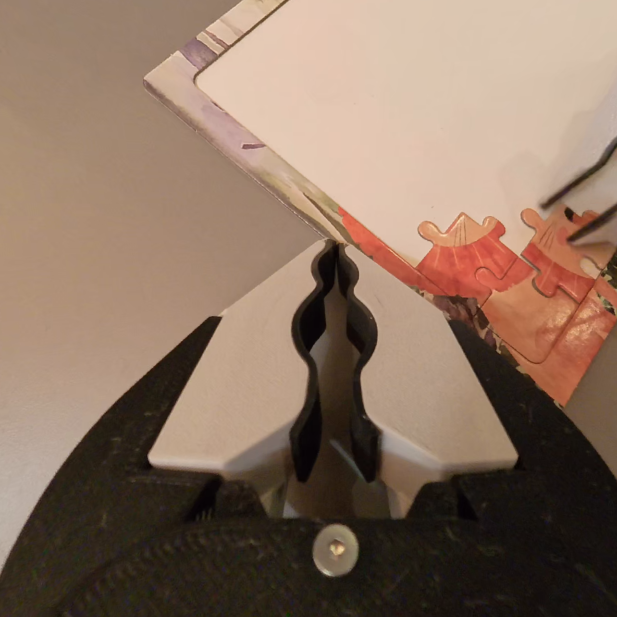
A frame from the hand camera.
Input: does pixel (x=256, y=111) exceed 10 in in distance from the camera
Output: nope
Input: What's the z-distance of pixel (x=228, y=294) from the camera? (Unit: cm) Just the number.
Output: 15.2
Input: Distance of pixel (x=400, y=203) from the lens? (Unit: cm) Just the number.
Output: 16.0
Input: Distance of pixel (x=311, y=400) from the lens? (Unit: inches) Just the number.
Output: 3.0
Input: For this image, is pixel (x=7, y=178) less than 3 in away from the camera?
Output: nope
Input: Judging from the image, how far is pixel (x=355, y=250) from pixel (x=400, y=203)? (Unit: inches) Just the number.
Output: 2.0
